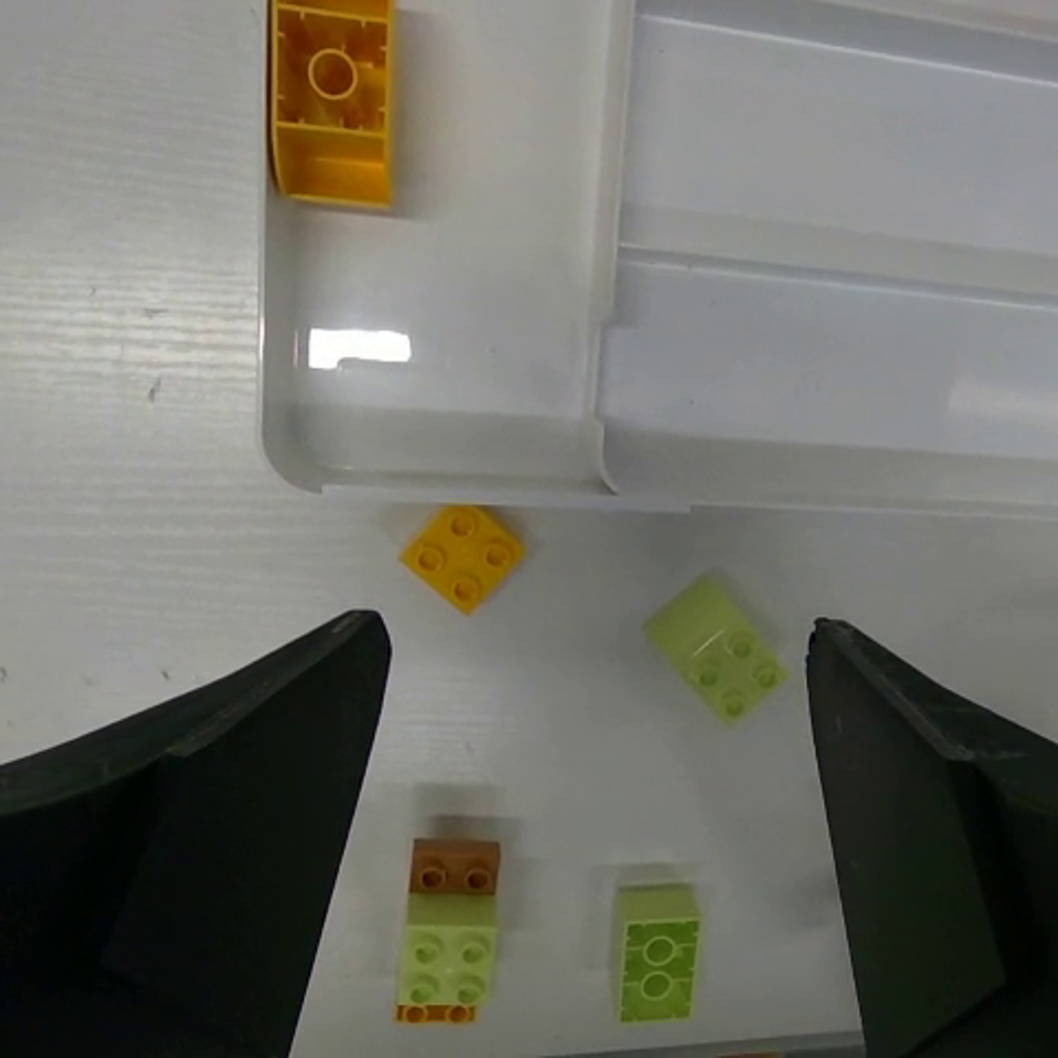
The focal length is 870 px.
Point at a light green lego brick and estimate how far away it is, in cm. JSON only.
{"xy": [702, 633], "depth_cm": 32.2}
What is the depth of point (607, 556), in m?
0.325
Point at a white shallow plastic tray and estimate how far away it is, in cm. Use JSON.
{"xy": [913, 254], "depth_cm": 31.9}
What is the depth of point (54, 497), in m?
0.286
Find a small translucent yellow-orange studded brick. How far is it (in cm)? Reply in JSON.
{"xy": [468, 552], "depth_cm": 29.7}
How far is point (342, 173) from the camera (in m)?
0.253
